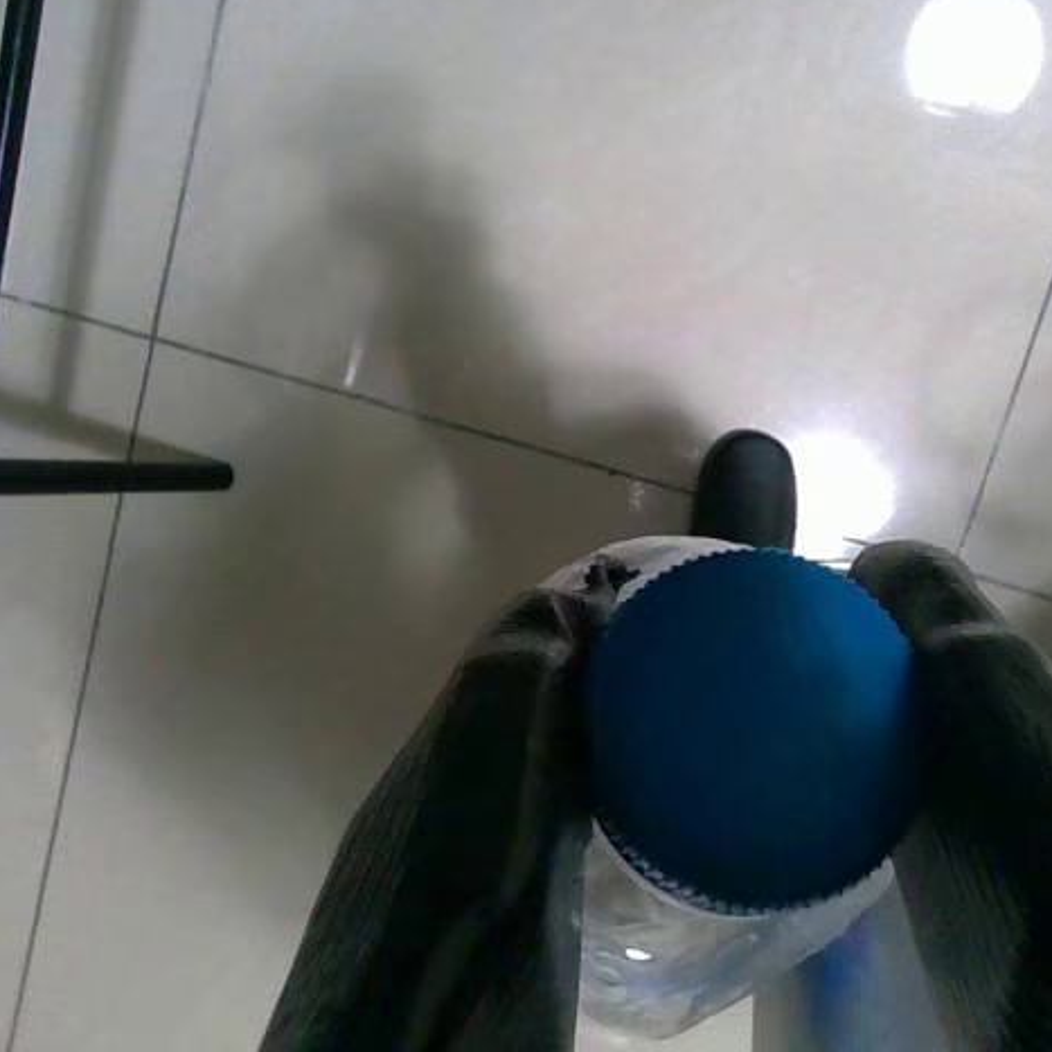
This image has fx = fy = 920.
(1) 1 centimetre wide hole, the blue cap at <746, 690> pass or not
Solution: no
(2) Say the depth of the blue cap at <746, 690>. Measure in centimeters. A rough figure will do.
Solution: 7 centimetres
